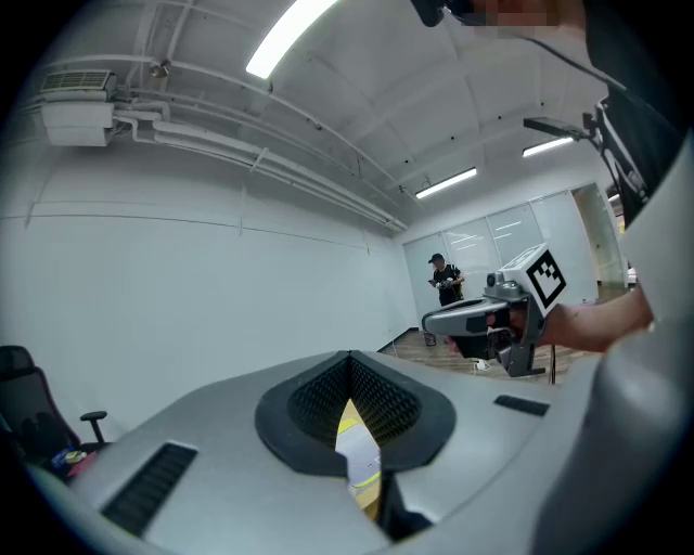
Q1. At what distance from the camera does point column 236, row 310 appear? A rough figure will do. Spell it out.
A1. five feet

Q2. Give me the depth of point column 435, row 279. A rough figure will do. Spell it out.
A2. nine feet

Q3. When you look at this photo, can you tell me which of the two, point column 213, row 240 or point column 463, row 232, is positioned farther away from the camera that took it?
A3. point column 463, row 232

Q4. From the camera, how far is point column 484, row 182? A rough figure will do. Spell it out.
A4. nine feet

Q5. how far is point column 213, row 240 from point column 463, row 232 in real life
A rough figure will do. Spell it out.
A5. fourteen feet

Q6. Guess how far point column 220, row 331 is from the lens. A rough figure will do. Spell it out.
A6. four feet

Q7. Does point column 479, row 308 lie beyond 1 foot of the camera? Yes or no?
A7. no

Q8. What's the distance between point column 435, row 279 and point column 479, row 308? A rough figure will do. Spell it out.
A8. nine feet

